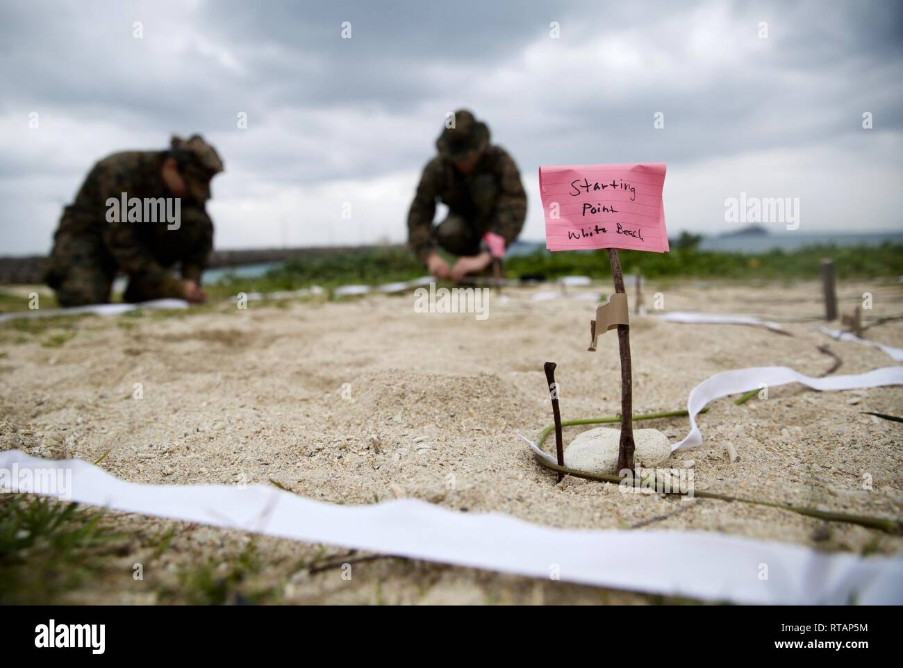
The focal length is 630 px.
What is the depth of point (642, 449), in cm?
93.6
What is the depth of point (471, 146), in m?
2.792
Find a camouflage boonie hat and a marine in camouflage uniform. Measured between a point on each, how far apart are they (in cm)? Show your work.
Camouflage boonie hat: at (197, 164), depth ~ 263.3 cm
Marine in camouflage uniform: at (135, 241), depth ~ 266.2 cm
Difference across the image ~ 42.0 cm
Depth difference = 266.2 - 263.3 = 2.9 cm
Straight-line distance = sqrt(difference across the image**2 + depth difference**2) = sqrt(42.0**2 + 2.9**2) = 42.1 cm
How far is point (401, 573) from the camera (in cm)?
69.3
